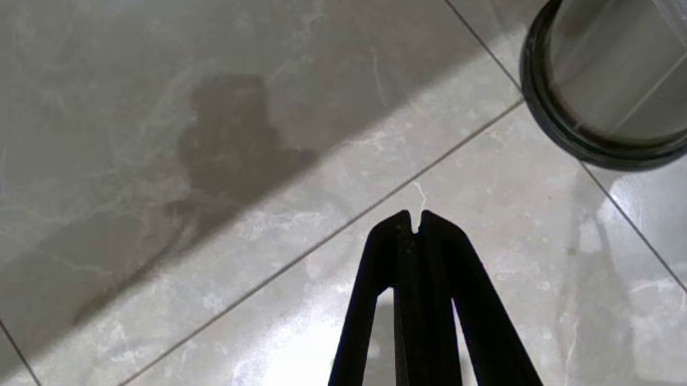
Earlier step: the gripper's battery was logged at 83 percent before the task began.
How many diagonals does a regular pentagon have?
Five diagonals
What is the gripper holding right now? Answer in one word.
Nothing
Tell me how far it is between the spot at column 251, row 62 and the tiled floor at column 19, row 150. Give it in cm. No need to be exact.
The distance of the spot at column 251, row 62 from the tiled floor at column 19, row 150 is about 27 cm.
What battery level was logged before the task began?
83 percent
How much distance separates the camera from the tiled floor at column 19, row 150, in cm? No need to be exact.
From the look of it, the tiled floor at column 19, row 150 is 73 cm from the camera.
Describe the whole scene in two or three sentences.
A black gripper points out over a floor of glossy, beige-grey tiles with pale veins and dark joints. At the upper right is a shiny, cylindrical metallic object with a black rim around its base. A dark shadow falls across the upper left, and bright light reflects off the tiles near the bottom.
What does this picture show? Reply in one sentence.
It shows a black gripper above shiny marble-look tiles, with a black-rimmed metallic cylinder in the upper right corner.
